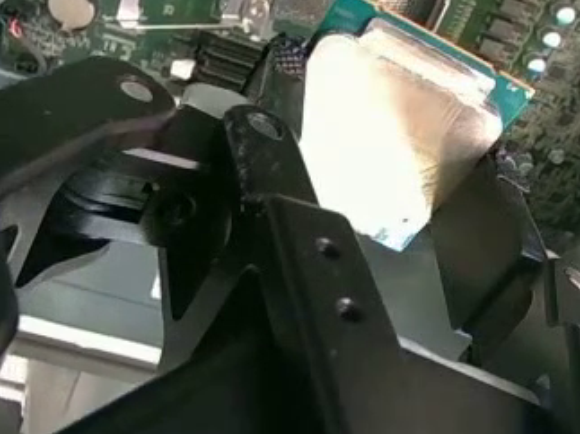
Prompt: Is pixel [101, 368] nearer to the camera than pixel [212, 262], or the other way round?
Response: pixel [212, 262]

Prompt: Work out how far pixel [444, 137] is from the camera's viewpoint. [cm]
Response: 14.0

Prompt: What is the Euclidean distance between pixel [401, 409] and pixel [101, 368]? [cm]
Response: 18.9

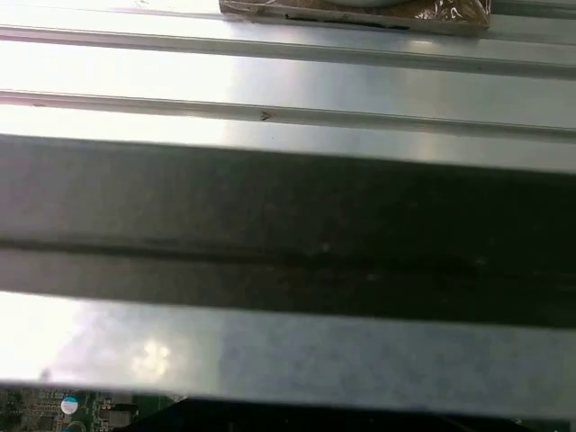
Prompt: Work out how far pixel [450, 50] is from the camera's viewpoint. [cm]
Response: 21.3

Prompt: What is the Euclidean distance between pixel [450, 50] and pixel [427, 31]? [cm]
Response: 1.8

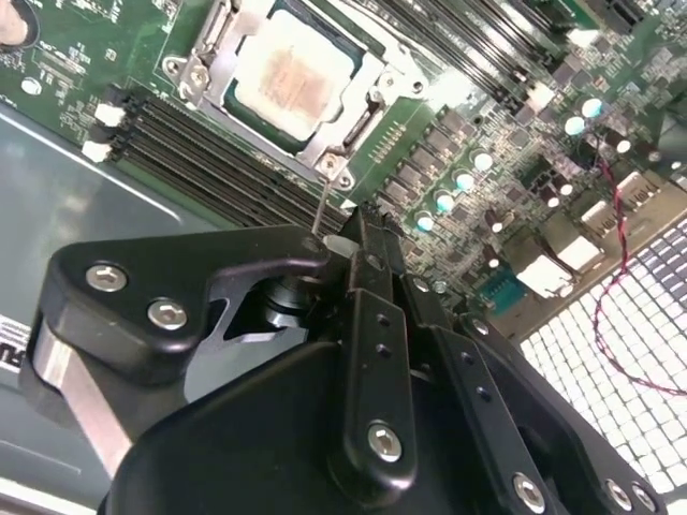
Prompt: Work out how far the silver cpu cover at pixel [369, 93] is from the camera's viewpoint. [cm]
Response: 18.9

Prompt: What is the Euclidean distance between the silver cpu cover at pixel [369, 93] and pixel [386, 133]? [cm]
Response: 2.0

